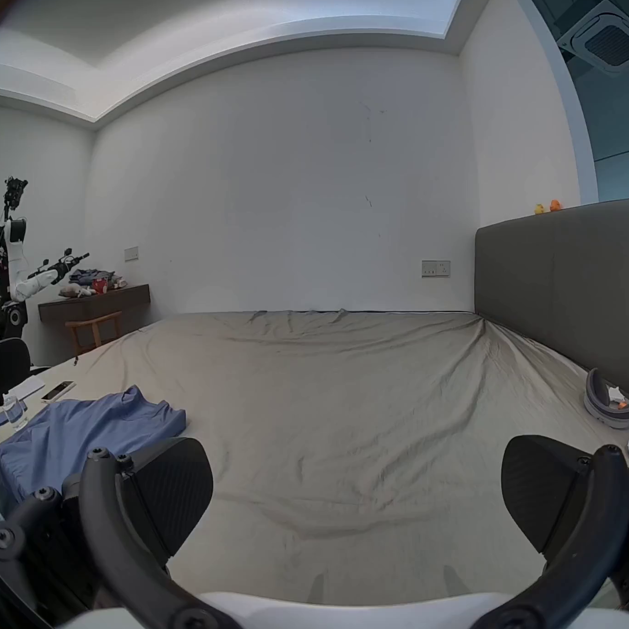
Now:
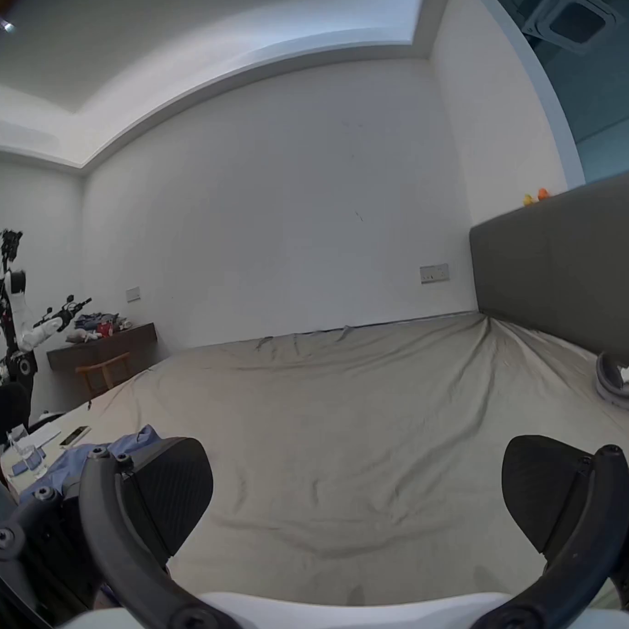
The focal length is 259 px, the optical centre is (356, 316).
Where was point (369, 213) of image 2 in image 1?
[379, 200]
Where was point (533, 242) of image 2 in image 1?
[538, 252]
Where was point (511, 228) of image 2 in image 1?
[518, 235]
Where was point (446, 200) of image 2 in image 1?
[457, 199]
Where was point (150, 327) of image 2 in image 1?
[145, 288]
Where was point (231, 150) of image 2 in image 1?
[249, 120]
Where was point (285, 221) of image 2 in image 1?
[294, 197]
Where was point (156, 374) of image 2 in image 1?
[146, 336]
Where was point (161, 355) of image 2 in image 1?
[153, 317]
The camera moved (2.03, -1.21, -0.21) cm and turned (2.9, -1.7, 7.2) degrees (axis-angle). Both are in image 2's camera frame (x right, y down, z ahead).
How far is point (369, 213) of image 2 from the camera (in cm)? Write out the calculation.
Same point in image 1: (379, 200)
Lens distortion: too large to triangulate
Depth ≈ 142.6 cm
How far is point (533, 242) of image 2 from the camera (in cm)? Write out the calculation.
Same point in image 1: (538, 252)
Lens distortion: too large to triangulate
Depth ≈ 79.7 cm
